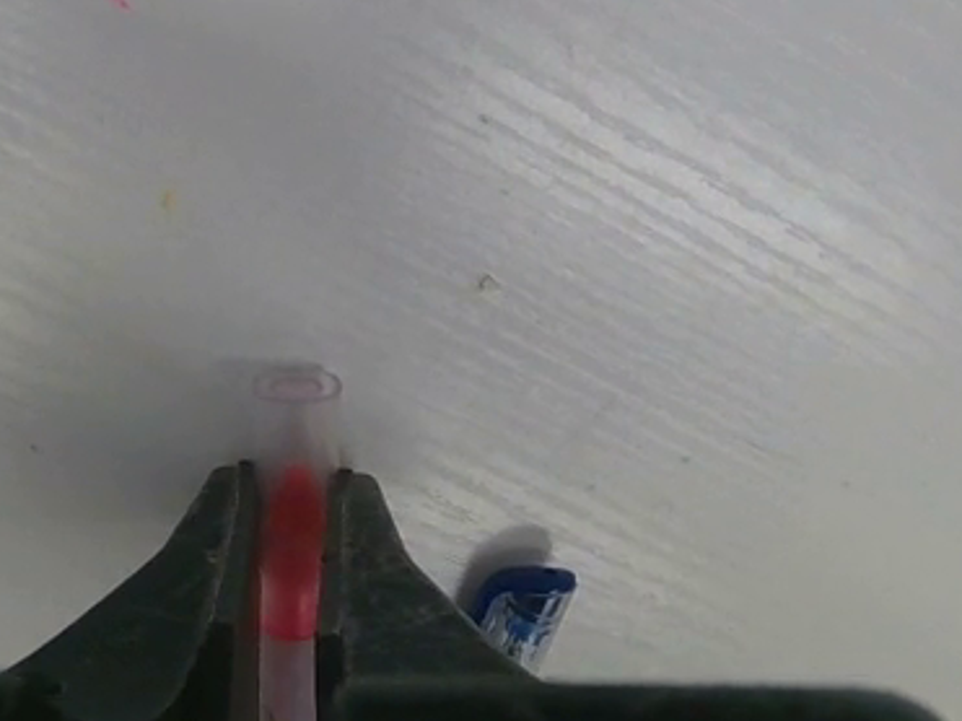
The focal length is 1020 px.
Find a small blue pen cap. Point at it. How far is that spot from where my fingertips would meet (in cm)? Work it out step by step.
Where the fingertips would meet: at (299, 491), depth ≈ 14.9 cm
Small blue pen cap: at (519, 610), depth ≈ 15.9 cm
Forward = object depth - fingertip depth = 15.9 - 14.9 = 1.0 cm
Right of the fingertips ≈ 3.4 cm
Down from the fingertips ≈ 2.0 cm
Straight-line distance = √(forward² + right² + down²) = √(1.0² + 3.4² + 2.0²) = 4.1 cm
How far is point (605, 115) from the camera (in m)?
0.138
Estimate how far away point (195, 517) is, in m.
0.120
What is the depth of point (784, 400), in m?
0.156
